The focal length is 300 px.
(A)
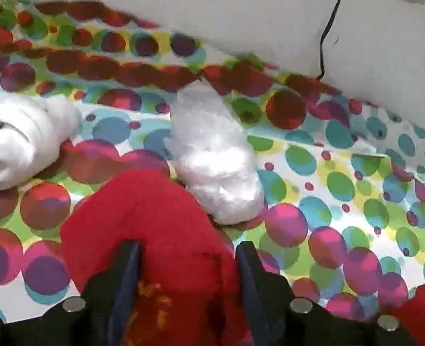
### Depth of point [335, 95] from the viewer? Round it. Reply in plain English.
I'd estimate 9 inches.

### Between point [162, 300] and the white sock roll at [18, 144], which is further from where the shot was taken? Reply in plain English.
I'd go with the white sock roll at [18, 144].

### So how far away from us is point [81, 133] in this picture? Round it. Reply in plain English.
Approximately 7 inches.

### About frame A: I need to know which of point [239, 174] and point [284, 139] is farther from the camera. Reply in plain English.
My answer is point [284, 139].

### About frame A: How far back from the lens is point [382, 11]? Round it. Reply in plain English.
Point [382, 11] sits about 7 inches away.

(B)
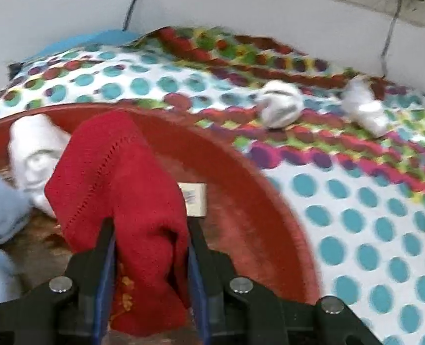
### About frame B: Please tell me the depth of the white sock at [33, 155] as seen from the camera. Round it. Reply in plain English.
It's 8 inches away.

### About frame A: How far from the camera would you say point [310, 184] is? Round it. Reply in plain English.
Roughly 7 inches.

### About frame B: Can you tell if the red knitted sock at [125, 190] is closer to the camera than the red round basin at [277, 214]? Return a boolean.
True

